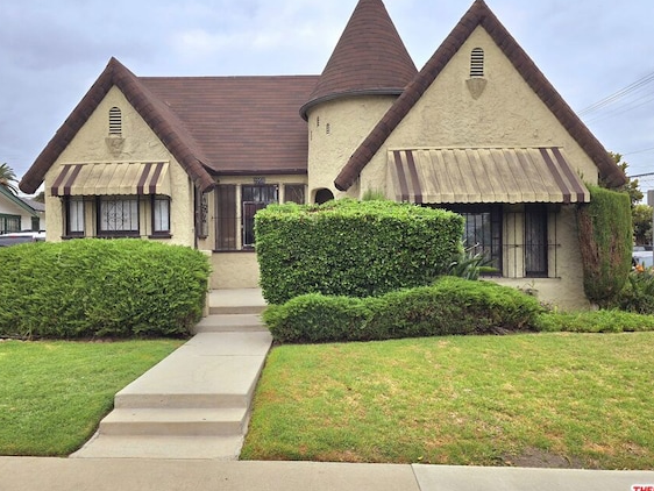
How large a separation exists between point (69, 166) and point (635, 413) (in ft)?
41.8

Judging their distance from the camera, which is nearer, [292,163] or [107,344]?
[107,344]

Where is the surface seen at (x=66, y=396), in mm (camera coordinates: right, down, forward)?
(-3163, 1833, 5318)

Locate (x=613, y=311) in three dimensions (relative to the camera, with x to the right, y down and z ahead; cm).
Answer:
(566, 130, 887)

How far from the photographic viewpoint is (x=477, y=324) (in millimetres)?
7774

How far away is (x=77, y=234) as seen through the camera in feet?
38.5

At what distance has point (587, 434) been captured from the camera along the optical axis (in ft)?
14.7

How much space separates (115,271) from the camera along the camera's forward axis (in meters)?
8.09

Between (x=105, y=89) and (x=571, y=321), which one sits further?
(x=105, y=89)

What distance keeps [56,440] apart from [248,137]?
12108 mm

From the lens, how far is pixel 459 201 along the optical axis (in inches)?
380

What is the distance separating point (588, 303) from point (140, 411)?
32.0ft

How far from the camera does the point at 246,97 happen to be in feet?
55.1

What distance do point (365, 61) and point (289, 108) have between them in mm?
4324

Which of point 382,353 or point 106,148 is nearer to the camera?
point 382,353

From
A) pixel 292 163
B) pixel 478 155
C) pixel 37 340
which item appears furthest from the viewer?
pixel 292 163

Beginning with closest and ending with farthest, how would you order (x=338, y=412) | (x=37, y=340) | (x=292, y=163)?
1. (x=338, y=412)
2. (x=37, y=340)
3. (x=292, y=163)

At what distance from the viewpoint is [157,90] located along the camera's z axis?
16.8 m

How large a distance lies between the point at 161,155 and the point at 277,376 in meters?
8.04

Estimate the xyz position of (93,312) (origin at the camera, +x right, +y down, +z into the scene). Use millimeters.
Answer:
(-4223, 1211, 7939)

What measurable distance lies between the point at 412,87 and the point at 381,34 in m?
4.09

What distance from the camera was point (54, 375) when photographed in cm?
604

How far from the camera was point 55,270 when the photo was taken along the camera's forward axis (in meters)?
8.18
